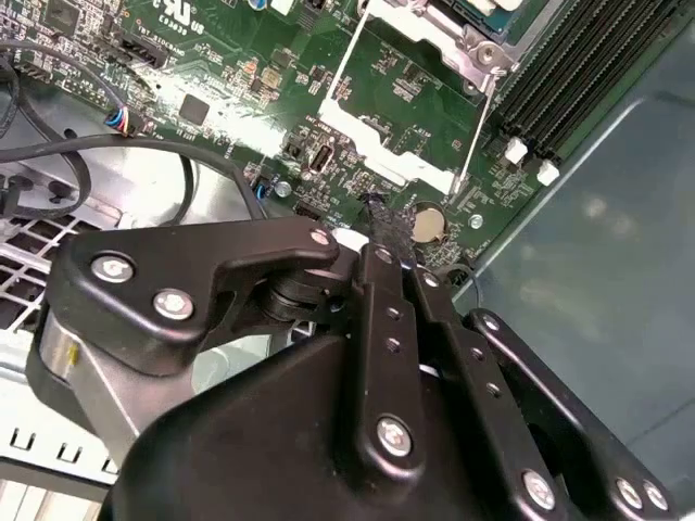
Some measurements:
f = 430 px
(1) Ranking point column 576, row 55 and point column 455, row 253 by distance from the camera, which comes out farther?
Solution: Ranking point column 576, row 55 and point column 455, row 253 by depth, the farther comes out as point column 455, row 253.
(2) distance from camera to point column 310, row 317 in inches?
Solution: The distance from the camera to point column 310, row 317 is 4 inches.
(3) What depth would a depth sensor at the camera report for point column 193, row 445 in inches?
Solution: The camera depth at point column 193, row 445 is 2 inches.
